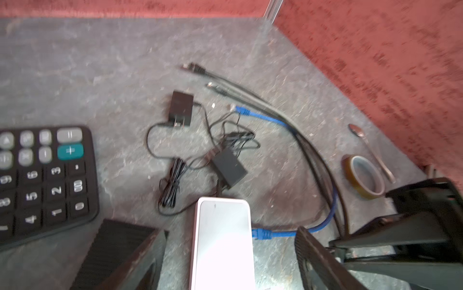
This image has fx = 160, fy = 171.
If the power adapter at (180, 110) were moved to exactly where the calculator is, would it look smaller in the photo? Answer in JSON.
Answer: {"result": "no"}
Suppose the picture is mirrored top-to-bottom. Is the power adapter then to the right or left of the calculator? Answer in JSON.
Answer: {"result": "right"}
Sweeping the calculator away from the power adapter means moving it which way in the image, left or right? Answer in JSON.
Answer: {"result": "left"}
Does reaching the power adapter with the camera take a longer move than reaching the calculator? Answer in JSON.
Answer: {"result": "yes"}
